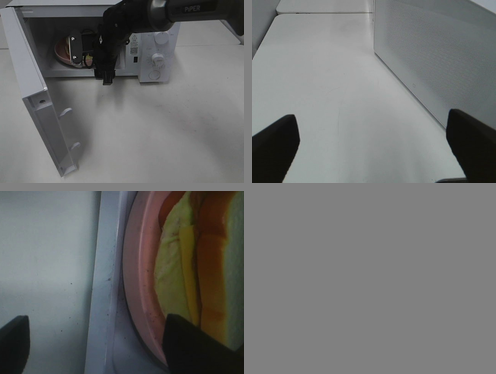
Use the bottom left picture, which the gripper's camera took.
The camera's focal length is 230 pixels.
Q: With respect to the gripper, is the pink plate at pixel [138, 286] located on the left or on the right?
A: Right
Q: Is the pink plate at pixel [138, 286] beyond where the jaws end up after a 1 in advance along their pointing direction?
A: Yes
